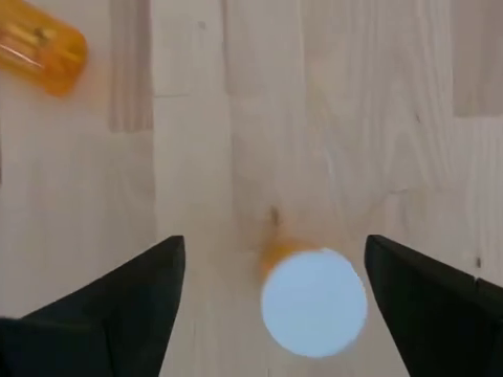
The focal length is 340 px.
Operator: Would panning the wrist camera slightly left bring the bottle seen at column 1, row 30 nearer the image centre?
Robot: yes
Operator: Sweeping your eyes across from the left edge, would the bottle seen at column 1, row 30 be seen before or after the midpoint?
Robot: before
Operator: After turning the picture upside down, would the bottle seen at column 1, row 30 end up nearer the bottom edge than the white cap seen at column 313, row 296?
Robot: yes
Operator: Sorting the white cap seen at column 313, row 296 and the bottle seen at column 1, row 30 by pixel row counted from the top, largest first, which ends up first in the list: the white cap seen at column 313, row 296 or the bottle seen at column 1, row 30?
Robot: the white cap
